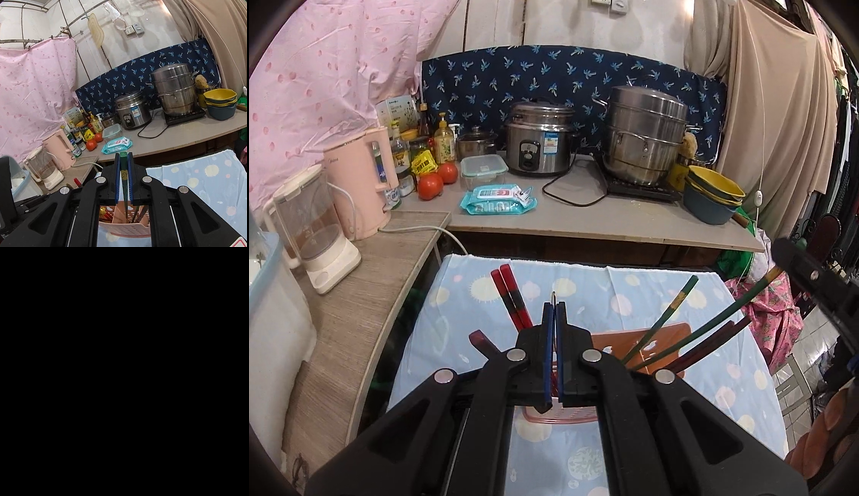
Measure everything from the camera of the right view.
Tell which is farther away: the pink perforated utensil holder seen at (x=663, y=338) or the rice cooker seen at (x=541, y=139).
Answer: The rice cooker
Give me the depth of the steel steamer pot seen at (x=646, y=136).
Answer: About 0.618 m
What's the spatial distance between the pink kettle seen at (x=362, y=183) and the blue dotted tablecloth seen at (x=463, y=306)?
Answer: About 0.364 m
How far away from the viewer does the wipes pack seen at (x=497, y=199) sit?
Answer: About 0.583 m
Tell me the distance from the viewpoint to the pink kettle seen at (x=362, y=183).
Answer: About 0.379 m
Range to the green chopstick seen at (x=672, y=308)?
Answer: About 0.206 m
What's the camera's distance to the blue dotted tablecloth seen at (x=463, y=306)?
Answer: About 0.379 m
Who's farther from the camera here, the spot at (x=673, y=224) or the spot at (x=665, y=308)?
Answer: The spot at (x=673, y=224)
